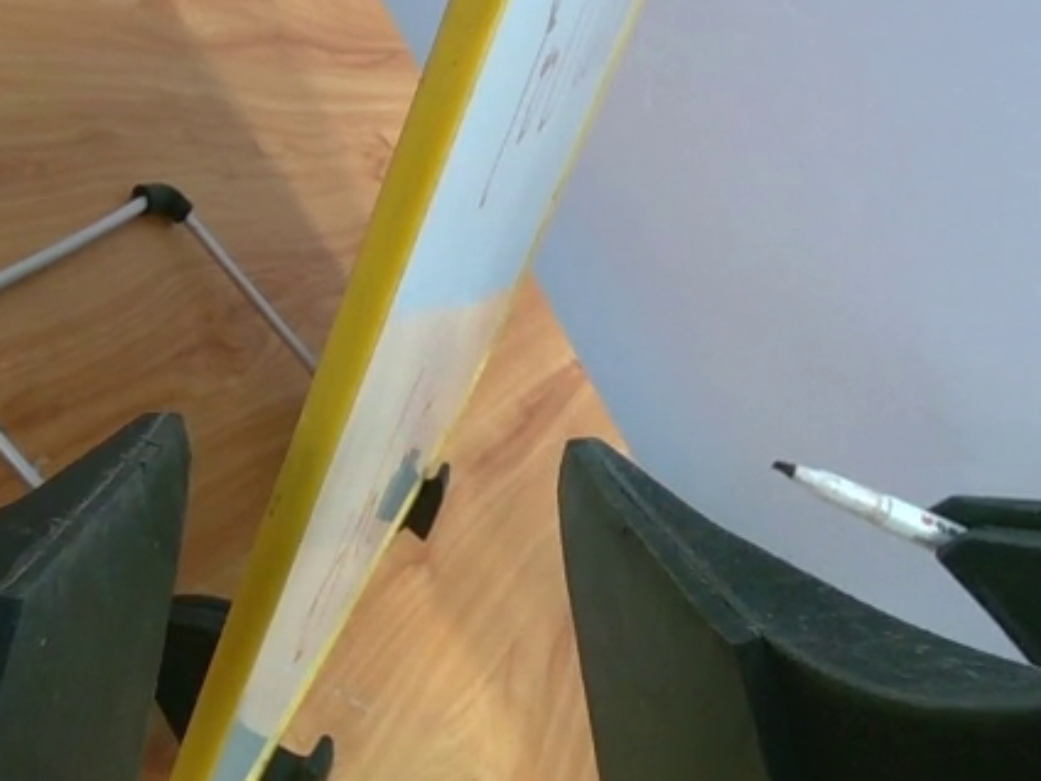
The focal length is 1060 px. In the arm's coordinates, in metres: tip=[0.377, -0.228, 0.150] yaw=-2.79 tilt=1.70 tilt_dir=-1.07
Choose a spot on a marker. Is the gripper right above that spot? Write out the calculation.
Marker: at (909, 521)
Going straight down, the gripper lands at: (354, 458)
Error right in the image ≈ 0.191 m
Error up in the image ≈ 0.094 m (as if seen from straight overhead; perspective puts the point's pixel below the landing spot)
Image right, in the arm's axes = (cos(yaw), sin(yaw)) = (cos(-2.79), sin(-2.79)) = (-0.939, -0.344)
Image up, in the arm's axes = (-sin(yaw), cos(yaw)) = (0.344, -0.939)
Move = error right × image right + error up × image up = 0.191 × (-0.939, -0.344) + 0.094 × (0.344, -0.939) = (-0.147, -0.154) m
Target = tip + move = (0.377, -0.228) + (-0.147, -0.154) = (0.230, -0.382) m
Distance to move = √((-0.147)² + (-0.154)²) = 0.213 m
Lined up (within 0.02 m)? 0.213 ≥ 0.02, so no
